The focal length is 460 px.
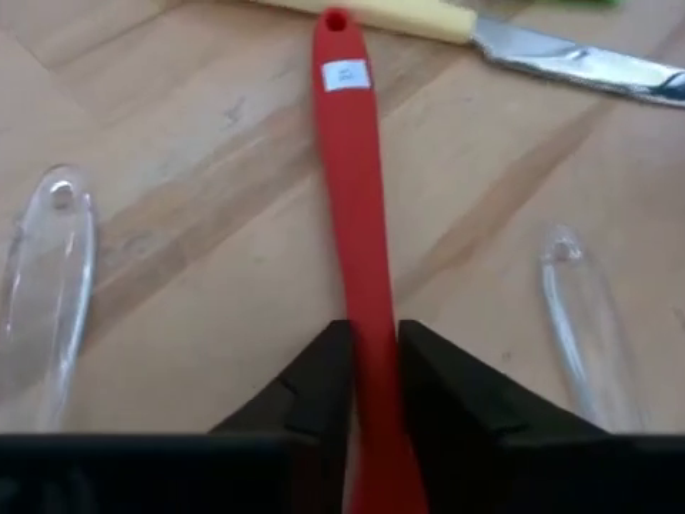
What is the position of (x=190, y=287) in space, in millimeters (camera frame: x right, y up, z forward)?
(-36, -7, 108)

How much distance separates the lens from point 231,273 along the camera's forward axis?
0.11 metres

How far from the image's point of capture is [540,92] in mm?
146

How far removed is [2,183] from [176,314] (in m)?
0.06

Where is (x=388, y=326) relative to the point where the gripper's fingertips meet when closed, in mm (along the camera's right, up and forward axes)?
(3, 5, -10)

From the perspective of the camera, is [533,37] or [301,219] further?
[533,37]

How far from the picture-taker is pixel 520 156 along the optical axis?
5.32 inches

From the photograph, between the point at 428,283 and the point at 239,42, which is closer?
the point at 428,283

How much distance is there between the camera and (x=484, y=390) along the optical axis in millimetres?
70

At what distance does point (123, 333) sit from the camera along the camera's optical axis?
0.10 metres

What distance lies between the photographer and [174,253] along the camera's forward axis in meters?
0.11

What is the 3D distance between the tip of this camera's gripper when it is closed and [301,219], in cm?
3.4

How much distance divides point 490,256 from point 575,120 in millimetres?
57

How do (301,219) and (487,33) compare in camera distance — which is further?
(487,33)

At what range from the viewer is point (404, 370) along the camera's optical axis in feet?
0.32

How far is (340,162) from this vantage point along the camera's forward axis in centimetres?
11.2

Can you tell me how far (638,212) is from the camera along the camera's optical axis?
134 mm

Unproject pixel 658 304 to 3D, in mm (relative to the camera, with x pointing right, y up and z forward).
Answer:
(83, -13, 123)

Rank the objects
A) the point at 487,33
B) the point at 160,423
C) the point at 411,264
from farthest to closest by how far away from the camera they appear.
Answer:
the point at 487,33
the point at 411,264
the point at 160,423

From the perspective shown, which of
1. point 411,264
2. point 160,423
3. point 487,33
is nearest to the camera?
point 160,423

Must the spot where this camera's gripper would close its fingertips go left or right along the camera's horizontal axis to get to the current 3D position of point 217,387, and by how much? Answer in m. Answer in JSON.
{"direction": "left", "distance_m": 0.034}

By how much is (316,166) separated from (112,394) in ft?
0.24

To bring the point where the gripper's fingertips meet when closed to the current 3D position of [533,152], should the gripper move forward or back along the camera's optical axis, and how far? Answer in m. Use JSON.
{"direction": "forward", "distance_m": 0.027}

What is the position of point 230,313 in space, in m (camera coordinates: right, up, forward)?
(-0.026, -0.013, 0.107)

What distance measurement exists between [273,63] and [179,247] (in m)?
0.06

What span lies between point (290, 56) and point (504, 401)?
114mm

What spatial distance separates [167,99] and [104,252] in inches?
1.84
